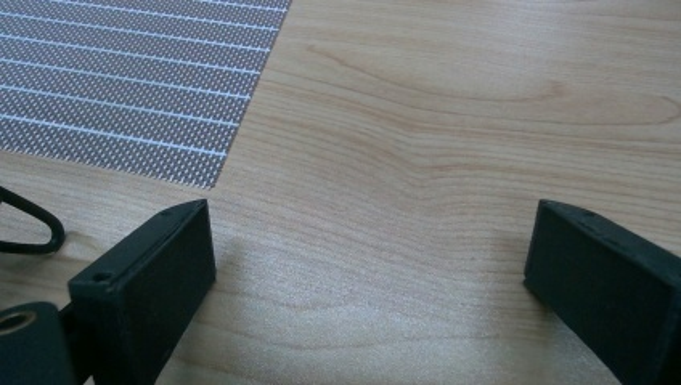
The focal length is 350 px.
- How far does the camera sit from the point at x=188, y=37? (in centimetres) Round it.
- 14 centimetres.
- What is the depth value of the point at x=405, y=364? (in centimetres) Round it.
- 9 centimetres.
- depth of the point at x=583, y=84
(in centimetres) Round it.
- 13 centimetres.
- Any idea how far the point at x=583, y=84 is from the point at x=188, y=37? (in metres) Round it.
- 0.16 metres.
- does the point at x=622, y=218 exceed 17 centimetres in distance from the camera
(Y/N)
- N.
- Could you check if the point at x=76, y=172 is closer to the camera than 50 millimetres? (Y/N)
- N.
